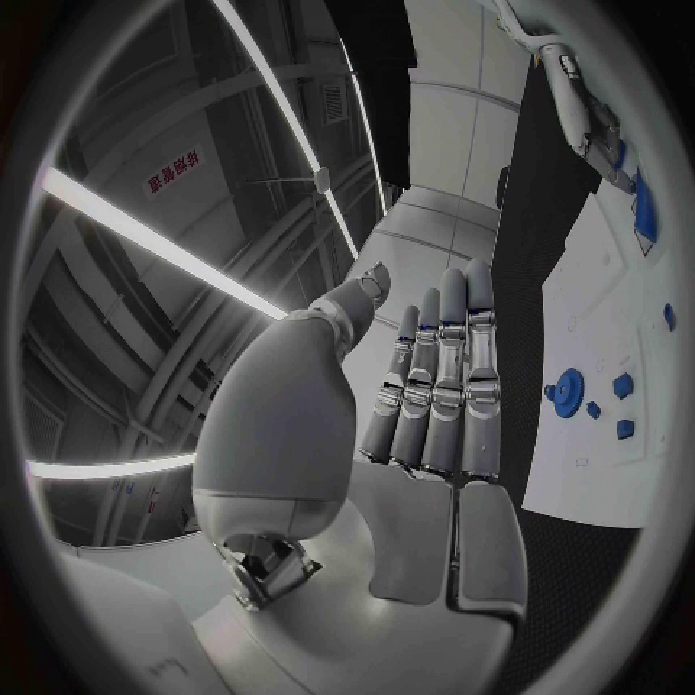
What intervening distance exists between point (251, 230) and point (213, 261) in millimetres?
665

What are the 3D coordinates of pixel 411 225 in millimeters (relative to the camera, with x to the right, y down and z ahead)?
(817, -1318, 2377)

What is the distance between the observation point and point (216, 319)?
1653 mm

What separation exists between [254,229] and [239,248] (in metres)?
0.393

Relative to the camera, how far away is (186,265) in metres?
0.953

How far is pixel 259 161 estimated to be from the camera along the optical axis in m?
1.939

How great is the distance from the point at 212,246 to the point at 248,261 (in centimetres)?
45.2

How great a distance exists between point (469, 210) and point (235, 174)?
3.399 meters

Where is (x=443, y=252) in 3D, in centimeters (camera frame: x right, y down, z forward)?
(107.0, -88.3, 203.0)

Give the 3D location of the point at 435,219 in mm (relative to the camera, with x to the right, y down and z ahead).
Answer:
(1208, -1481, 2457)

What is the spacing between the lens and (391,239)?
2.195 metres

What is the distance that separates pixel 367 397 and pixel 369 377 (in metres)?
0.121

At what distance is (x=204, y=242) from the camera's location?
154.7cm

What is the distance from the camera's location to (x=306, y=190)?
98.71 inches

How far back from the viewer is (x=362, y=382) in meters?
1.286

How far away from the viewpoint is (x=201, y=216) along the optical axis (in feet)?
4.715

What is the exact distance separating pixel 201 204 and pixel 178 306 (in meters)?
0.814

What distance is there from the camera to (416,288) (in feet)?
5.673
